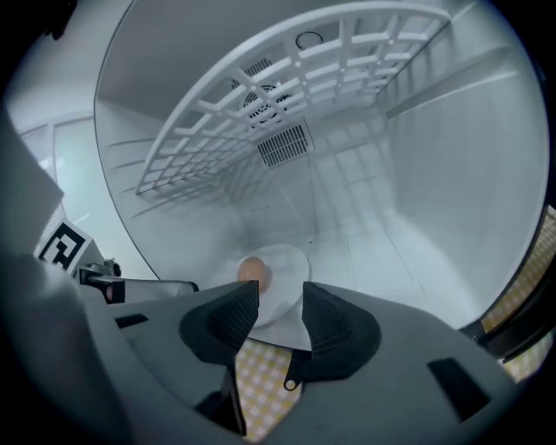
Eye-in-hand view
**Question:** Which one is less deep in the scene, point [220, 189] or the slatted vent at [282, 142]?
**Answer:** slatted vent at [282, 142]

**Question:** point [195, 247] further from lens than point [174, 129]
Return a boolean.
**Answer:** true

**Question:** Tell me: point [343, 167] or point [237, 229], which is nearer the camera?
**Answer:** point [343, 167]

